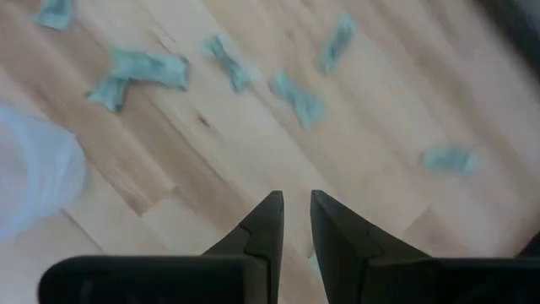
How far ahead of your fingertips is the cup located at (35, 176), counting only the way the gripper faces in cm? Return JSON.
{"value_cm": 5.4}
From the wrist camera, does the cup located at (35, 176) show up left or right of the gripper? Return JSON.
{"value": "left"}
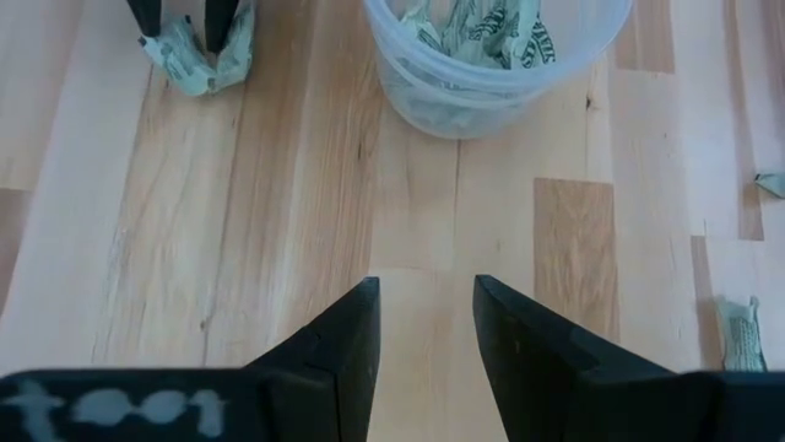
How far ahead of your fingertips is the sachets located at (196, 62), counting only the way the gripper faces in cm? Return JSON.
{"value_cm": 12.6}
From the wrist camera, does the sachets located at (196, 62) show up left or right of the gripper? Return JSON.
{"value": "left"}
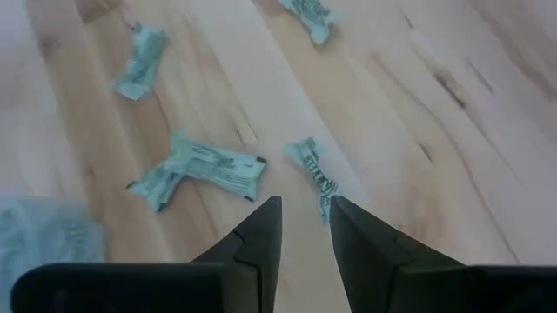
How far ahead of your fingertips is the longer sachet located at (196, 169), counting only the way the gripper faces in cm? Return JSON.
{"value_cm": 6.7}
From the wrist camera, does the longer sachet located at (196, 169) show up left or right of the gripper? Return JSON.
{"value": "left"}
